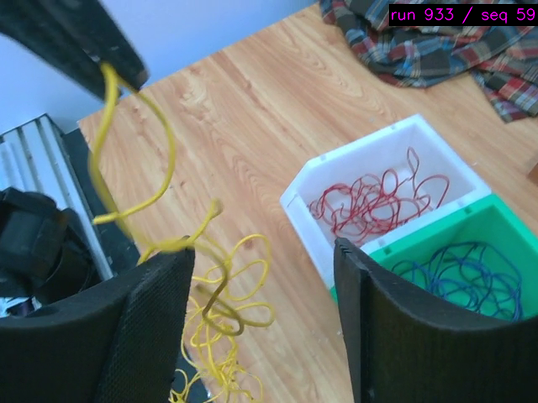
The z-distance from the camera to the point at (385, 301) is 79 millimeters.
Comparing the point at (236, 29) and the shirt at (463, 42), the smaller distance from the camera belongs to the shirt at (463, 42).
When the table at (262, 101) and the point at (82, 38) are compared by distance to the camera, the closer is the point at (82, 38).
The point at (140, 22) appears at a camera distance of 568 millimeters.
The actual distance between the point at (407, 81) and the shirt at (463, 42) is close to 109 millimeters.
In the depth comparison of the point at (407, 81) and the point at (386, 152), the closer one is the point at (386, 152).
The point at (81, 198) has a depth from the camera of 504 millimeters.
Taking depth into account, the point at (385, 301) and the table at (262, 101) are 506 millimeters apart.
